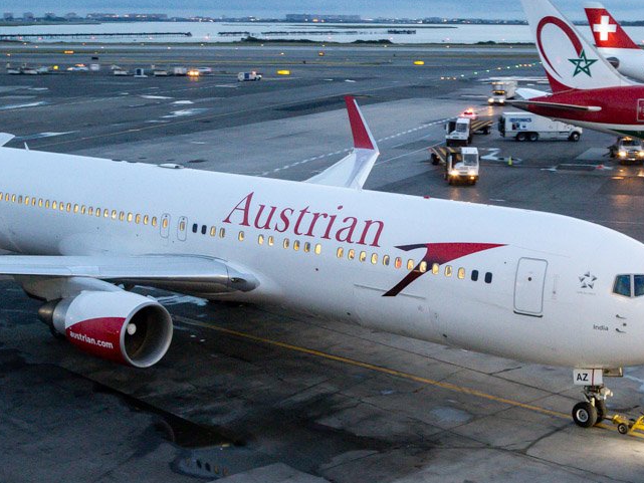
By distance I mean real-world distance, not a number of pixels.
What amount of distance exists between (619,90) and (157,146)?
96.5ft

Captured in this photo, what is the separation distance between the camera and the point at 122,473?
61.1 feet

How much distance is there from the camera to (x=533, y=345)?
66.5ft

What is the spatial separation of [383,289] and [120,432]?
6.46m

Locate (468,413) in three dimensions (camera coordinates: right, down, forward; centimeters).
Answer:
(327, 382, 2181)

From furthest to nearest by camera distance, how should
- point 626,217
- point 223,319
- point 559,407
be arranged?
point 626,217, point 223,319, point 559,407

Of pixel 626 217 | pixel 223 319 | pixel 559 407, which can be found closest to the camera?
pixel 559 407

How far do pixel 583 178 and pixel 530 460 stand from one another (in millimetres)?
37962

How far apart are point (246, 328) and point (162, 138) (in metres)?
42.6

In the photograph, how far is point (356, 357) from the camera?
2559cm

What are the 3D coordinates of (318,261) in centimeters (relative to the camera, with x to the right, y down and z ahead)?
(-7, 47, 2312)

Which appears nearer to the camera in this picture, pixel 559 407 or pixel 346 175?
pixel 559 407

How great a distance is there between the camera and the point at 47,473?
18.6m

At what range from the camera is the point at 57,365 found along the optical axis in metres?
25.0

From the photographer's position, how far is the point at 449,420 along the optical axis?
70.0ft

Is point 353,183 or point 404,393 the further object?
point 353,183

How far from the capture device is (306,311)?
24100 millimetres

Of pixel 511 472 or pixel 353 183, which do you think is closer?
pixel 511 472

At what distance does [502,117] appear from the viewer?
75905 mm

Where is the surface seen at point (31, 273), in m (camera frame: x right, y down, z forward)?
(-7.20, 0.80, 24.47)

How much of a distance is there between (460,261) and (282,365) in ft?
20.4

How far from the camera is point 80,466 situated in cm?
1895

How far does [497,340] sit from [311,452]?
15.1 feet
